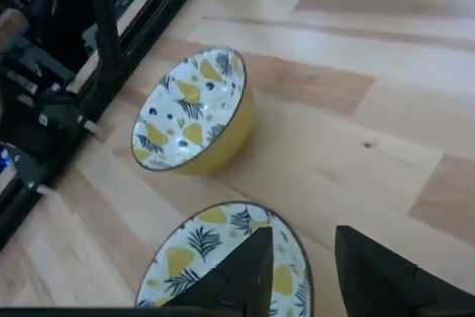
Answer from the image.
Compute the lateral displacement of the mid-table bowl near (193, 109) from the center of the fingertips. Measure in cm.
9.3 left
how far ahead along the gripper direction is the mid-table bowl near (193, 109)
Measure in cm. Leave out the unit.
23.3
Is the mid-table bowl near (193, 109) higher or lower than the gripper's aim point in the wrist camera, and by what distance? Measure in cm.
1.5 up
